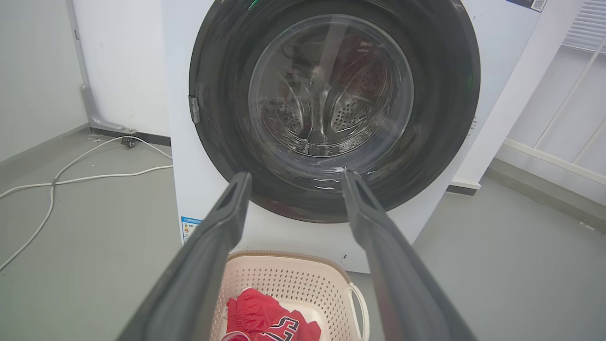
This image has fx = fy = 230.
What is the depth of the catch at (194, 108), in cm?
39.8
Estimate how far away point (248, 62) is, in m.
0.40
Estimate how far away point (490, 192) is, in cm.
130.5
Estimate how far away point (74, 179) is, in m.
0.84
